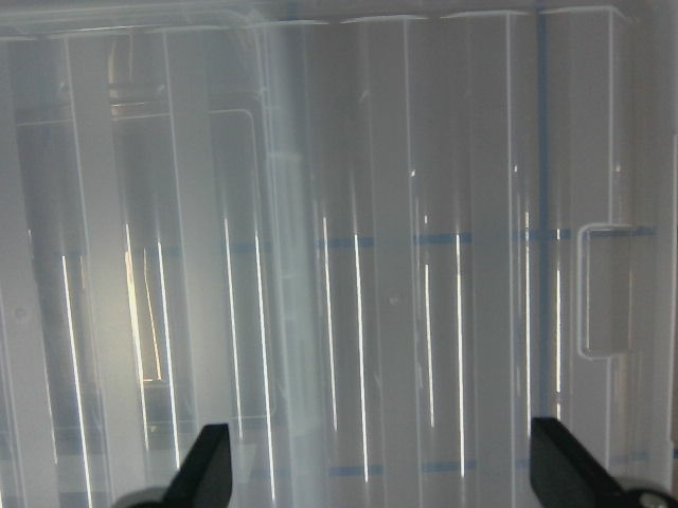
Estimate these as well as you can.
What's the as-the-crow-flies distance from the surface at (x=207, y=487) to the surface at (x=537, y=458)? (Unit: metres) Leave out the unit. 0.091
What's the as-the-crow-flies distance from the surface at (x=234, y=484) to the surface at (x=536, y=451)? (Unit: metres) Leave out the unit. 0.269
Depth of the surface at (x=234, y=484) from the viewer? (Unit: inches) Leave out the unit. 13.8
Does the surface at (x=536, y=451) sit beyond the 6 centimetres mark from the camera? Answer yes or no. yes
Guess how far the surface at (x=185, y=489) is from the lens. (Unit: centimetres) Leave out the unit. 11.1
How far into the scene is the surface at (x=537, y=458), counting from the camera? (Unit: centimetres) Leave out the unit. 14.1
